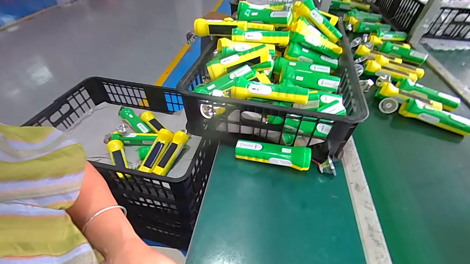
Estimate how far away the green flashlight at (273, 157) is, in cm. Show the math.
Edges: (234, 151), (311, 159)
True size ~ 17.3 cm
Size in the image = sqrt((311 - 234)**2 + (159 - 151)**2) = 77 px
Focal length ~ 210 px
Distance from the camera = focal length * true size / size in the image = 210 * 17.3 / 77 = 47.2 cm
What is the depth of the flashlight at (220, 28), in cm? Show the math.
Edges: (193, 27), (247, 26)
True size ~ 16.6 cm
Size in the image = sqrt((247 - 193)**2 + (27 - 26)**2) = 54 px
Distance from the camera = focal length * true size / size in the image = 210 * 16.6 / 54 = 64.6 cm
